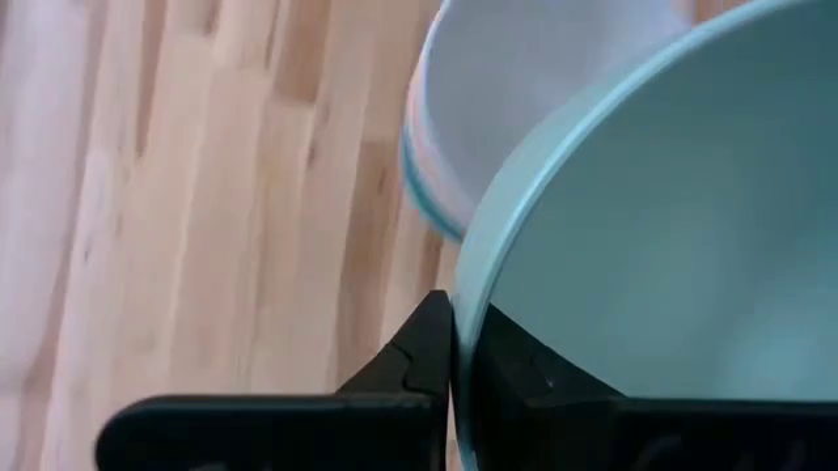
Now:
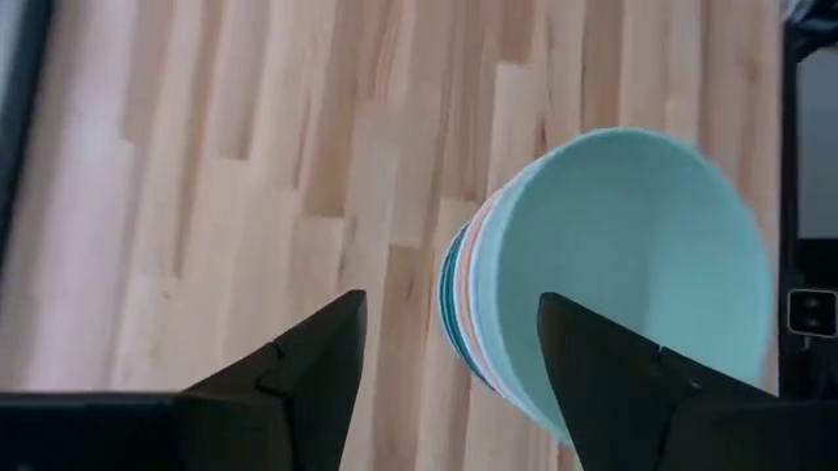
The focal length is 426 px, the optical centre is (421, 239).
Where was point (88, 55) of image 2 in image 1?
out of view
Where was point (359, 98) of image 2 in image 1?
out of view
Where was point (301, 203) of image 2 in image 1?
[272, 84]
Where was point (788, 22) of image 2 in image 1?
out of view
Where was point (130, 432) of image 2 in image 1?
on the gripper
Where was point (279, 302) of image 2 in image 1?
[247, 185]
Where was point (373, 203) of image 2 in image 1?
[348, 89]
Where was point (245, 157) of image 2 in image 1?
[212, 30]
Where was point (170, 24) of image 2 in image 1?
out of view
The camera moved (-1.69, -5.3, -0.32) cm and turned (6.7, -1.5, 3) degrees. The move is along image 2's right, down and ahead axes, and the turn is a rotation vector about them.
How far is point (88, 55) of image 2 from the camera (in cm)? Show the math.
In image 1: out of view, so can't triangulate
Depth by eye ≈ 38.6 cm
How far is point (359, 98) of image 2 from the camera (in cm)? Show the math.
In image 1: out of view, so can't triangulate
Depth by eye ≈ 41.1 cm
